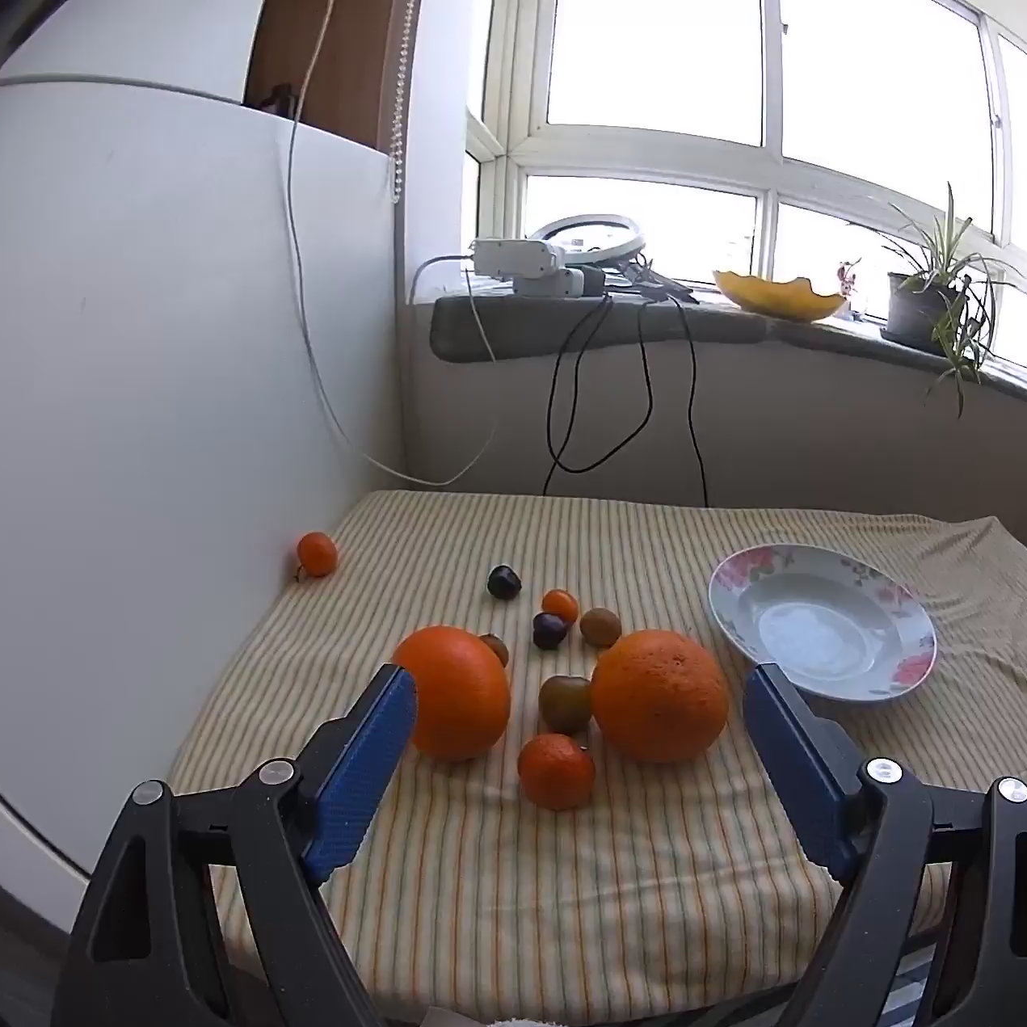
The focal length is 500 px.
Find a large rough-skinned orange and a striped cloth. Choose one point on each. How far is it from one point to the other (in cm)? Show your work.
Large rough-skinned orange: pixel (659, 694), depth ~ 22.9 cm
Striped cloth: pixel (672, 895), depth ~ 18.0 cm
Offset across the image ~ 8.7 cm
Depth offset = 22.9 - 18.0 = 4.9 cm
Straight-line distance = sqrt(offset across the image**2 + depth offset**2) = sqrt(8.7**2 + 4.9**2) = 10.0 cm
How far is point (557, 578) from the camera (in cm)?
39.9
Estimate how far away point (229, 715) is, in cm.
24.5
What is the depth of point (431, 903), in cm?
17.2
